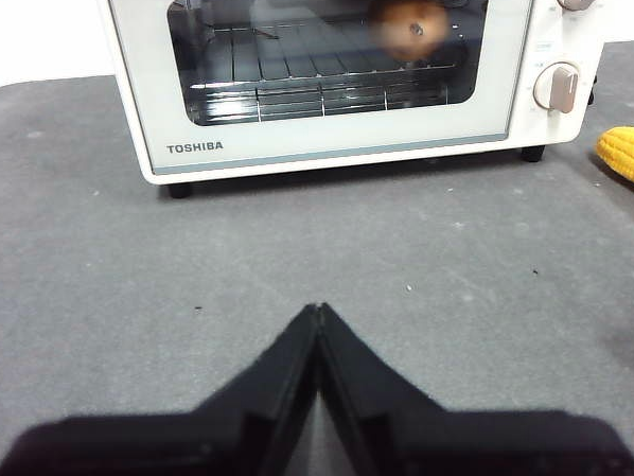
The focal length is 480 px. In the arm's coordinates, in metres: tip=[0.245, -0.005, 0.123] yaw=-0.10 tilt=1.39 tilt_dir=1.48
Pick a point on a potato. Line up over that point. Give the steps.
Potato: pixel (411, 25)
Going straight down, the gripper lands: below the picture
Offset right in the picture ≈ 0.069 m
Offset up in the picture ≈ 0.278 m
Picture right, in the arm's axes = (cos(yaw), sin(yaw)) = (cos(-0.10), sin(-0.10)) = (0.995, -0.100)
Picture up, in the arm's axes = (-sin(yaw), cos(yaw)) = (0.100, 0.995)
Move = offset right · picture right + offset up · picture up = 0.069 · (0.995, -0.100) + 0.278 · (0.100, 0.995) = (0.096, 0.270) m
Target = tip + move = (0.245, -0.005) + (0.096, 0.270) = (0.341, 0.265) m
Length of the move = √(0.096² + 0.270²) = 0.287 m
Lined up already (within 0.02 m)? 0.287 ≥ 0.02, so no
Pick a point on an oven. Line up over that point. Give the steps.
Oven: pixel (330, 153)
Going straight down, the gripper lands: below the picture
Offset right in the picture ≈ 0.008 m
Offset up in the picture ≈ 0.270 m
Picture right, in the arm's axes = (cos(yaw), sin(yaw)) = (cos(-0.10), sin(-0.10)) = (0.995, -0.100)
Picture up, in the arm's axes = (-sin(yaw), cos(yaw)) = (0.100, 0.995)
Move = offset right · picture right + offset up · picture up = 0.008 · (0.995, -0.100) + 0.270 · (0.100, 0.995) = (0.035, 0.268) m
Target = tip + move = (0.245, -0.005) + (0.035, 0.268) = (0.280, 0.263) m
Length of the move = √(0.035² + 0.268²) = 0.270 m
Lined up already (within 0.02 m)? 0.270 ≥ 0.02, so no
